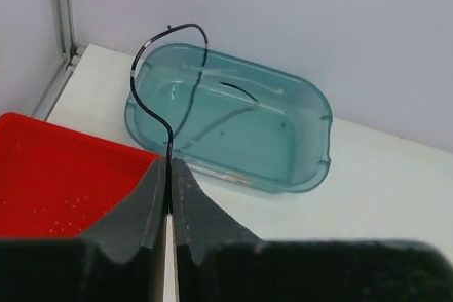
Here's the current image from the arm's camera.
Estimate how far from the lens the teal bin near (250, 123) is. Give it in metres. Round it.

0.81

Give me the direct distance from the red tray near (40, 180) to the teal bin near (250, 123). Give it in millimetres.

412

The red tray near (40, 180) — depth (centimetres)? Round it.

68

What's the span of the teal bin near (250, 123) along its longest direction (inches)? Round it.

14

